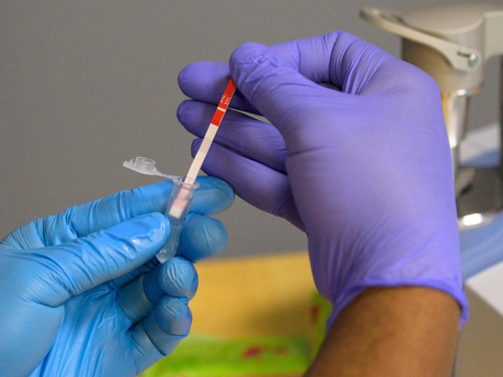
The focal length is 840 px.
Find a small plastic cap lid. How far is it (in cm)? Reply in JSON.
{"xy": [146, 167], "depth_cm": 37.6}
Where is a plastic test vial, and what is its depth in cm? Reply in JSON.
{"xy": [177, 215], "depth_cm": 38.0}
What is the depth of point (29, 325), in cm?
35.7
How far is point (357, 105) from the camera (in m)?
0.35
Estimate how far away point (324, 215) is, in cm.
34.4
